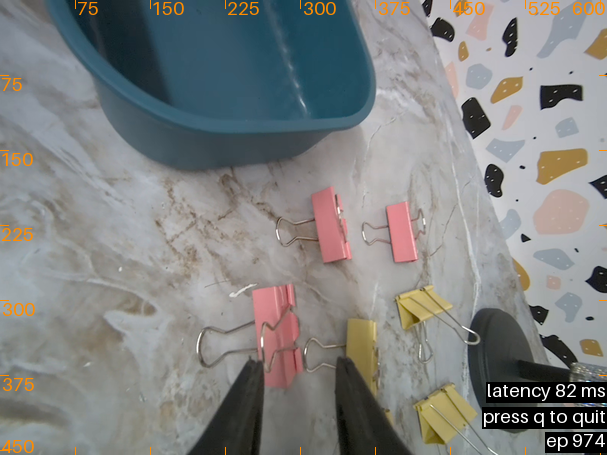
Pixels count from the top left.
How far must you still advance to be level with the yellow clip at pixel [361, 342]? Approx. 6.3 cm.
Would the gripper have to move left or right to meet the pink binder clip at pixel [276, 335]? Left.
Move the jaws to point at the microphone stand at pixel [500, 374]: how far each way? 19.6 cm right and 14.6 cm down.
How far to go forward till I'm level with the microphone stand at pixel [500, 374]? Approx. 10.3 cm.
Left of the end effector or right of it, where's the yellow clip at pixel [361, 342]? Right.
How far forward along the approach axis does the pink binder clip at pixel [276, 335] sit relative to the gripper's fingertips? Approx. 4.3 cm.
